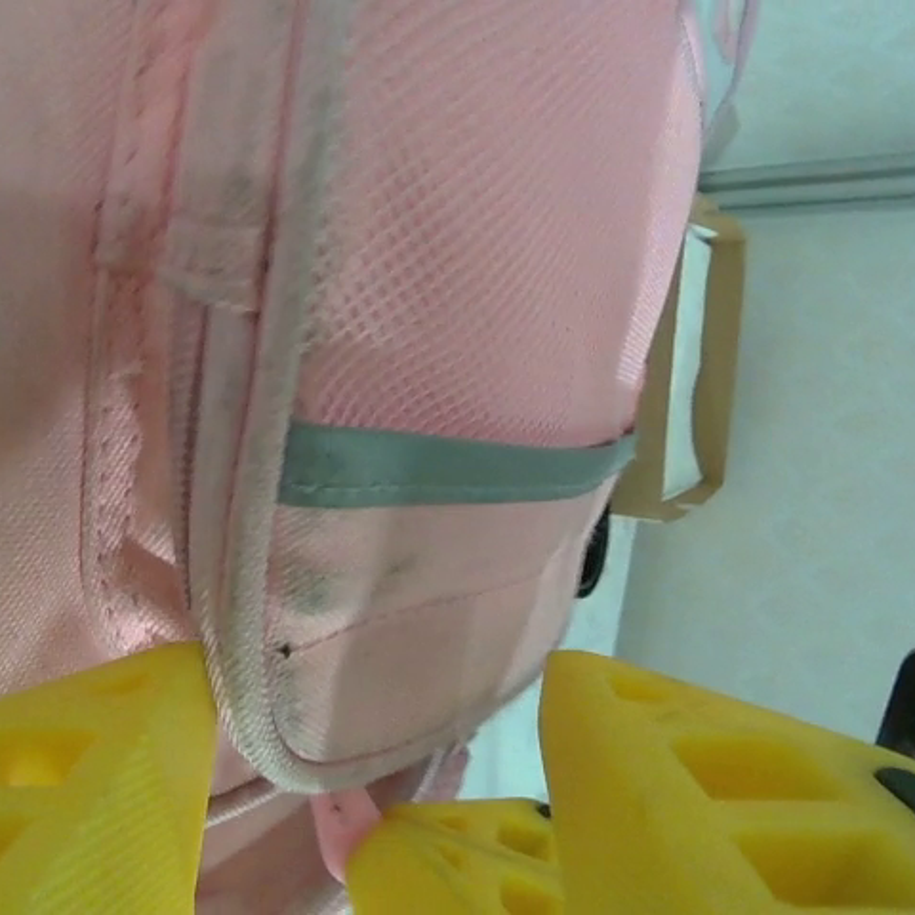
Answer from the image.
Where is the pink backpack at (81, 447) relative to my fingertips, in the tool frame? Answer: left 4.0 centimetres / up 2.5 centimetres / forward 1.8 centimetres
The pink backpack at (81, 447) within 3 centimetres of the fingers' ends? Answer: no
